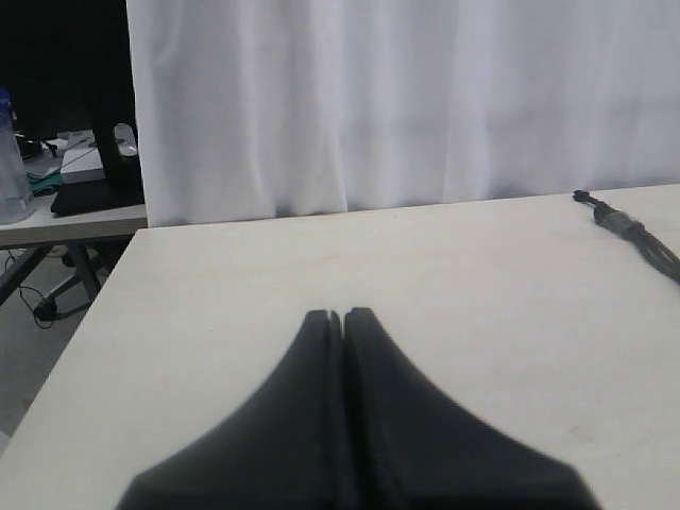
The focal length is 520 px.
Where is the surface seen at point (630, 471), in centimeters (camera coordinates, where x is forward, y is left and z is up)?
(32.3, -17.9, -14.7)

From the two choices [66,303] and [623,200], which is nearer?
[623,200]

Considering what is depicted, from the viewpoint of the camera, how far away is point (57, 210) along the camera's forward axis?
76.4cm

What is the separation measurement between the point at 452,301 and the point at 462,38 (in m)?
0.318

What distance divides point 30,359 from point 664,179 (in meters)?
1.741

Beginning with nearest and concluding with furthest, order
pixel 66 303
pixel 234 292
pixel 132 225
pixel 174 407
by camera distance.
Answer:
pixel 174 407 < pixel 234 292 < pixel 132 225 < pixel 66 303

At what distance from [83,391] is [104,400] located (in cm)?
2.4

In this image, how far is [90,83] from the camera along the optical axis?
730 mm

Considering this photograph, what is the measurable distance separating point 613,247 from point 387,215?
26.1 centimetres

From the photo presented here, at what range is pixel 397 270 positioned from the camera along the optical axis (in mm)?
554

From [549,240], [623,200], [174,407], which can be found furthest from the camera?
[623,200]

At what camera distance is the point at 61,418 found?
39.2cm

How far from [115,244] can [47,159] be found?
34.0cm

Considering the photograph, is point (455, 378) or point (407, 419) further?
point (455, 378)

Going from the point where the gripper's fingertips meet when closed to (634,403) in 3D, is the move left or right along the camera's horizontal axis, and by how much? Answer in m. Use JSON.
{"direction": "right", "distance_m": 0.207}

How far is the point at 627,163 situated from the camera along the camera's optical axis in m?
0.712

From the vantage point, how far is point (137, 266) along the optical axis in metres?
0.600

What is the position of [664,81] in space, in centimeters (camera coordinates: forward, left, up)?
(66.7, -41.2, 18.9)

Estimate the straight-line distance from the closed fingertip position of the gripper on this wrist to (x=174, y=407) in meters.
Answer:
0.318

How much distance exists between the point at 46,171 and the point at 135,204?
0.897ft

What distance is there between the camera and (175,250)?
63.0 cm

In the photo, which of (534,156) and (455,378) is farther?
(534,156)

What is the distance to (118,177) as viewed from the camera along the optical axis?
810 millimetres

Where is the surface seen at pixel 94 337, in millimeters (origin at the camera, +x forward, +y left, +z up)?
(481, 223, -97)

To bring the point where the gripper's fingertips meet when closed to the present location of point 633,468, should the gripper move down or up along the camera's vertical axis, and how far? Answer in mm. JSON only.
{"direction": "down", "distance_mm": 113}

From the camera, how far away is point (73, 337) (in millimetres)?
482

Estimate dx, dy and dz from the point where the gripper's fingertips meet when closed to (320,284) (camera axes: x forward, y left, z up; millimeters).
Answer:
(420, 20, -23)
